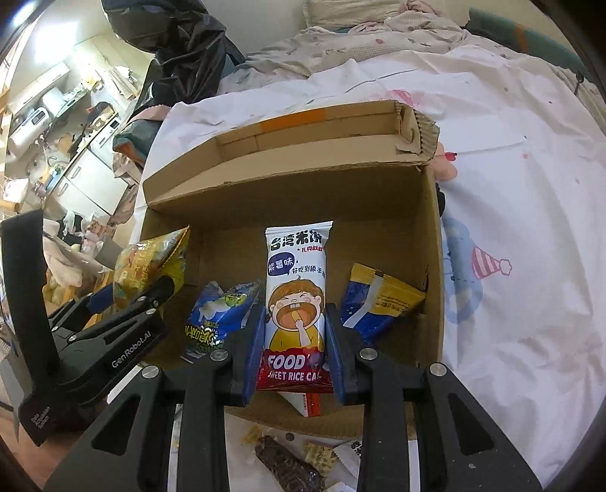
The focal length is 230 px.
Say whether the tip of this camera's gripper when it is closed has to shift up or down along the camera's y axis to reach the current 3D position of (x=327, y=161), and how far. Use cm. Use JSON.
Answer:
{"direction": "up", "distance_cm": 10.4}

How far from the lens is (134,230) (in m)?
0.399

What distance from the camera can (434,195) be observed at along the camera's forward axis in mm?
123

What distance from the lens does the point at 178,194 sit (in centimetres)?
20.6

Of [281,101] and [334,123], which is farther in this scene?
[281,101]

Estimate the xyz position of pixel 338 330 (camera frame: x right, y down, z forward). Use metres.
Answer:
(0.019, 0.033, 0.095)

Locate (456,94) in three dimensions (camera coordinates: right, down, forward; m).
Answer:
(0.318, -0.309, 0.291)

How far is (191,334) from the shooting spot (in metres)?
0.215

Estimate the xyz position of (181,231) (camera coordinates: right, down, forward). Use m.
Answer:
(-0.093, -0.017, 0.177)

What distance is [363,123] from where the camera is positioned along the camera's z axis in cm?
26.7

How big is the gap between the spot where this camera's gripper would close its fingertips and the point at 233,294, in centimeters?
10.9

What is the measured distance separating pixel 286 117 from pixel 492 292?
1.102 ft

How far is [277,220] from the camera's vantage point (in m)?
0.253

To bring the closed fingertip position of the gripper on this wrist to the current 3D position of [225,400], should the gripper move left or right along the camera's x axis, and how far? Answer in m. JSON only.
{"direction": "left", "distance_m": 0.023}

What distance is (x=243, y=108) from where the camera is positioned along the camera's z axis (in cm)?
54.5

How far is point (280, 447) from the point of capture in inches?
6.97

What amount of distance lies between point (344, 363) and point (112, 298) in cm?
20.9

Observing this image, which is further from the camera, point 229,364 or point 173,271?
point 173,271

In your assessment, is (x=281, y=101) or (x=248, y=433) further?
(x=281, y=101)

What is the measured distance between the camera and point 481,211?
0.676 ft

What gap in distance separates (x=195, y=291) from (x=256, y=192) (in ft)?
0.575

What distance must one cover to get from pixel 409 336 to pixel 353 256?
0.098 m

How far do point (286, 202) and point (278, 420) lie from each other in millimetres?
180

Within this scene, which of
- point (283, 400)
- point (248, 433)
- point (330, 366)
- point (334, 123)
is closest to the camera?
point (330, 366)

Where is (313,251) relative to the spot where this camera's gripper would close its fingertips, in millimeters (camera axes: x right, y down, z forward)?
(9, -37, -5)

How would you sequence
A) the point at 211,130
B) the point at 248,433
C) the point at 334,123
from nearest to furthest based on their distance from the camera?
the point at 248,433 → the point at 334,123 → the point at 211,130

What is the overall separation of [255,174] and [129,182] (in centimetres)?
284.0
